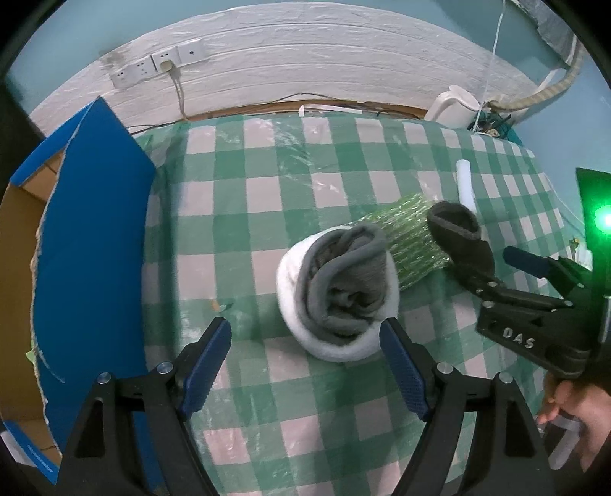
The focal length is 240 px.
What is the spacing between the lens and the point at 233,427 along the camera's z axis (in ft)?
0.448

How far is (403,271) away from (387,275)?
6.2 cm

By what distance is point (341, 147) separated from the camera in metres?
0.215

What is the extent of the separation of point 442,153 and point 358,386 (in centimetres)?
26.6

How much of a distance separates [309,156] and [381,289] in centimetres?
14.6

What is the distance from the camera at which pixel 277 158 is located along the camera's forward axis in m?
0.206

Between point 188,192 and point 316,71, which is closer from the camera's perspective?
point 188,192

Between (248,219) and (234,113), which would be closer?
(248,219)

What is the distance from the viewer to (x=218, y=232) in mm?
180

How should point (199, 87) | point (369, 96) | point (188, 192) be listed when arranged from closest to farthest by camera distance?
1. point (188, 192)
2. point (199, 87)
3. point (369, 96)

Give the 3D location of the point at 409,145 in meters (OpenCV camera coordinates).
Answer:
(0.118, -0.125, 0.221)

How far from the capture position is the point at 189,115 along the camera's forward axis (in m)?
0.650

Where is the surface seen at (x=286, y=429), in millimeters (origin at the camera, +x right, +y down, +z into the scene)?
(-13, 133, 145)

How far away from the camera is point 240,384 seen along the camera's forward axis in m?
0.150

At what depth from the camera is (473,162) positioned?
0.760ft

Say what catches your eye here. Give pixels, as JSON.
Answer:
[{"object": "blue cardboard box", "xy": [92, 237]}]

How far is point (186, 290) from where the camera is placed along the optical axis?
159 millimetres

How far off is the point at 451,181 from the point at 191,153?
0.282 metres
